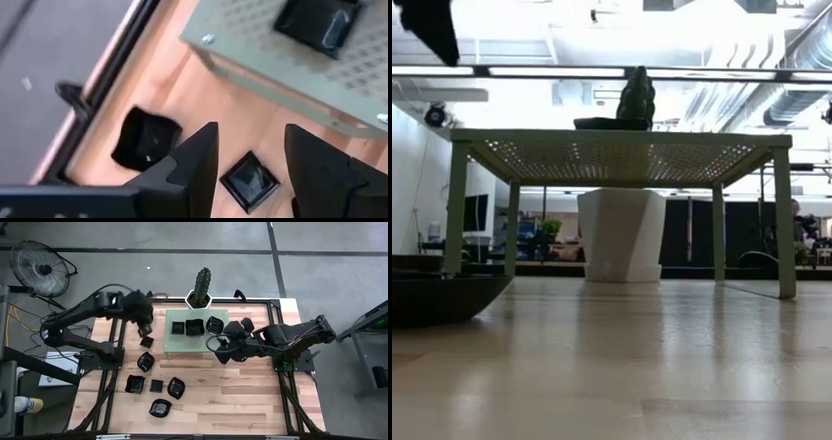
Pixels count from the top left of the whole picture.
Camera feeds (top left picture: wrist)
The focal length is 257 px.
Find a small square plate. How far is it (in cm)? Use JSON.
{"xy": [251, 180], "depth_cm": 35.6}
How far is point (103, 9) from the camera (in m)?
1.443
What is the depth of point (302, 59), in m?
0.227
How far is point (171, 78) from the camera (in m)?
0.402
